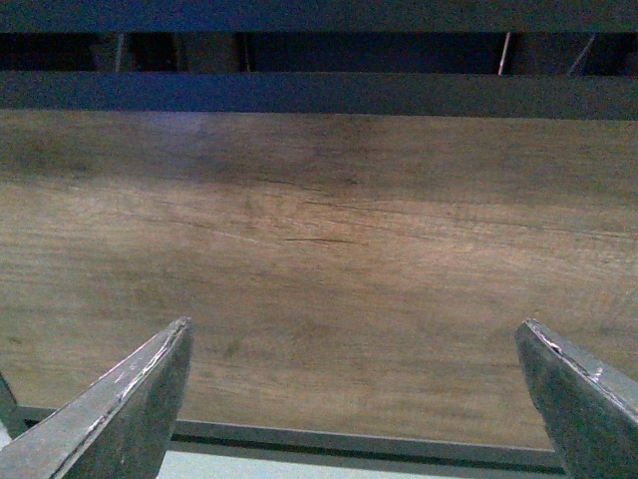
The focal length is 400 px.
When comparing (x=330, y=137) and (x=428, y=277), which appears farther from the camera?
(x=428, y=277)

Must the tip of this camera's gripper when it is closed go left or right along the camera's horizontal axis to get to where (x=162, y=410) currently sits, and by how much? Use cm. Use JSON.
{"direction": "left", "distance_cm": 4.2}

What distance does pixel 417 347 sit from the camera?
44.5 cm

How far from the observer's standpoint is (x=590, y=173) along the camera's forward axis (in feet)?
1.066

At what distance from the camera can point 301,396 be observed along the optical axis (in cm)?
51.0

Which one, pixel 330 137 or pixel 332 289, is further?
pixel 332 289

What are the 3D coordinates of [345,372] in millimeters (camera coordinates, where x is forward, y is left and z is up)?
(472, -31, -153)

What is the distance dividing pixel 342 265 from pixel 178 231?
16.7 cm

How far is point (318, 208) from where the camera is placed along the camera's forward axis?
36.8 centimetres

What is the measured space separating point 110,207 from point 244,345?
0.211 m

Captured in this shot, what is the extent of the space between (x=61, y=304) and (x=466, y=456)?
21.31 inches

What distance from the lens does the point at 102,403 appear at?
0.227 feet

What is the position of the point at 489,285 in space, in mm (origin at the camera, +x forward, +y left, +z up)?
(392, -169, -41)

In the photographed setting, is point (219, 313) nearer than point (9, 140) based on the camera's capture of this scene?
No

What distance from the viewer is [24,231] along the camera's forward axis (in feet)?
1.344

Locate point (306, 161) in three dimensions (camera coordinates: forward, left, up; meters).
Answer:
(0.349, 0.011, 0.073)

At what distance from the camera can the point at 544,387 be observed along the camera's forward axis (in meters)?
0.090

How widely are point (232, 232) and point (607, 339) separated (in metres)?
0.408

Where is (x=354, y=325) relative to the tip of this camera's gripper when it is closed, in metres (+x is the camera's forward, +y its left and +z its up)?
(0.343, -0.031, -0.068)

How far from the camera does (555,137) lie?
31.6 centimetres

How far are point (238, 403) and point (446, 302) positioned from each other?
0.314 m

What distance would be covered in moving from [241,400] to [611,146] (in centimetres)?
49.4

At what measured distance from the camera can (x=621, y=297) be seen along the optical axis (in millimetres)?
384

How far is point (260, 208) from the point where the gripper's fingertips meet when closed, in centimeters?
28.6

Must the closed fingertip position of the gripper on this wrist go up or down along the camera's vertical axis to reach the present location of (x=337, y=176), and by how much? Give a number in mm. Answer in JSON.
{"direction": "up", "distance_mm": 83}
